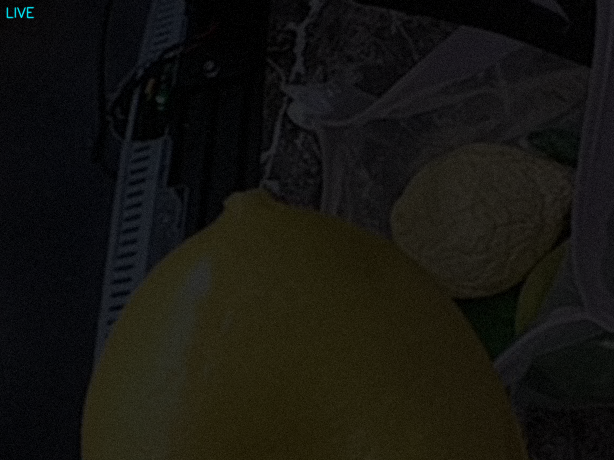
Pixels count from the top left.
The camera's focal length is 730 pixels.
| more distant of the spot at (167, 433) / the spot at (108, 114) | the spot at (108, 114) |
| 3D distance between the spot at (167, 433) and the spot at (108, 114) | 23.4 inches |
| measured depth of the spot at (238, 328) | 3.1 inches |
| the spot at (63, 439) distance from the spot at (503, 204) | 14.9 inches |
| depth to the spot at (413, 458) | 2.9 inches |
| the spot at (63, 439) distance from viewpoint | 19.8 inches |
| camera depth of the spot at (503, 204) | 10.8 inches |
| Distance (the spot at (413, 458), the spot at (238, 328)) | 0.9 inches |
